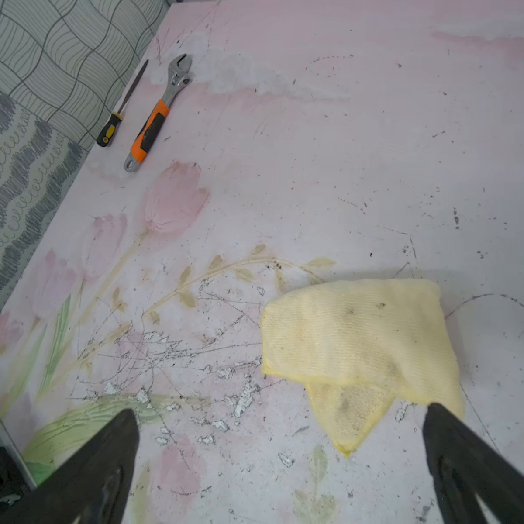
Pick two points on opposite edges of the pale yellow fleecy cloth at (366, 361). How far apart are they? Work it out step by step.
True span: about 12.3 cm
Edge pixels: (291, 379), (448, 342)
Apparent span = sqrt((448 - 291)^2 + (379 - 342)^2) = 161 px
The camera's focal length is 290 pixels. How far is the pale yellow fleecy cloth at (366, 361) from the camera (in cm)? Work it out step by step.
Distance = focal length * true span / apparent span = 290 * 12.3 / 161 = 22.2 cm
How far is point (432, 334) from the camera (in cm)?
21.1
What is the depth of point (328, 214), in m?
0.308
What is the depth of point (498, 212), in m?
0.249
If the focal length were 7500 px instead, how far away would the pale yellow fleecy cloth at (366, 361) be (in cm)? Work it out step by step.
Distance = focal length * true span / apparent span = 7500 * 12.3 / 161 = 573.0 cm
